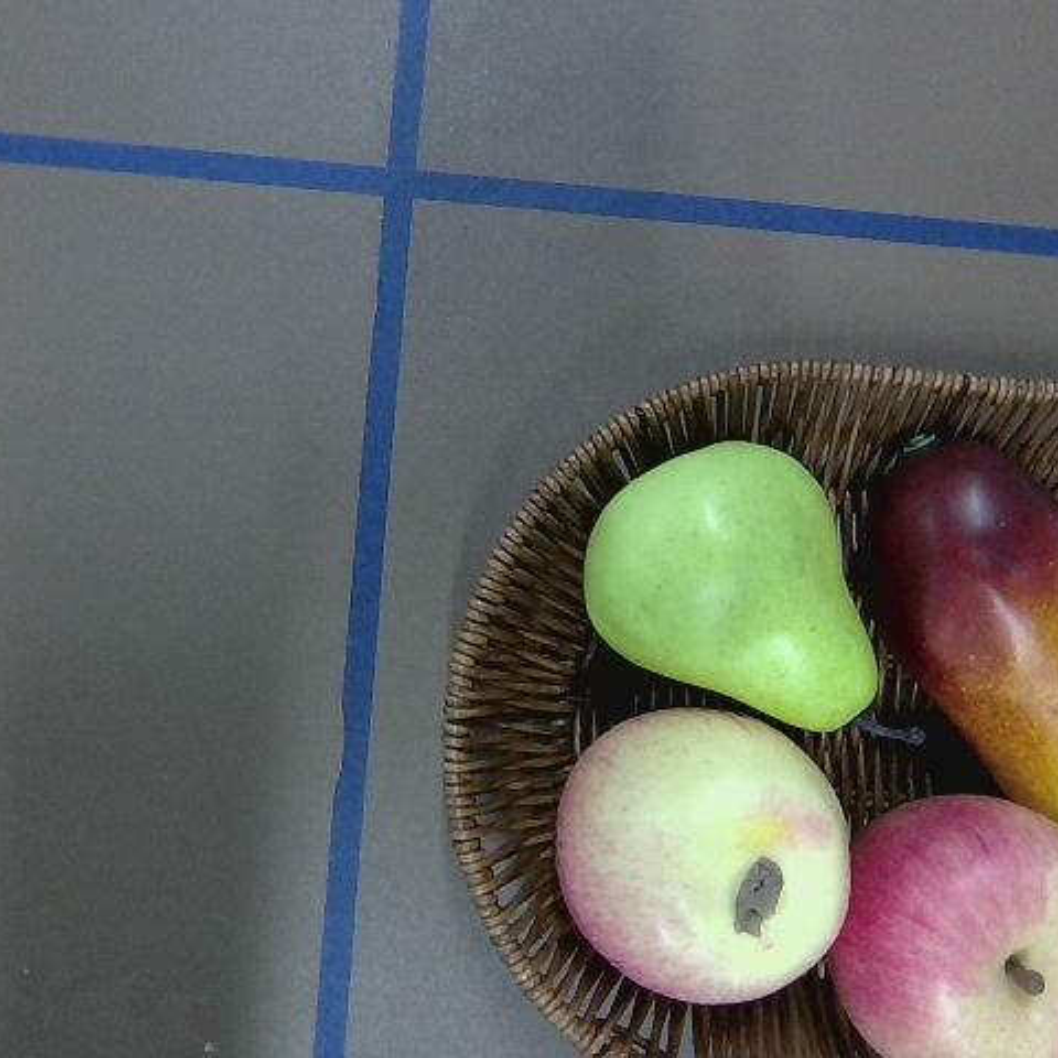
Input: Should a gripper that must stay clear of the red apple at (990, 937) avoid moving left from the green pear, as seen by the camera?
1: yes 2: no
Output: 2: no
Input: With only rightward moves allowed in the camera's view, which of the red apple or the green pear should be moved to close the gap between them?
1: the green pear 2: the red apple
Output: 1: the green pear
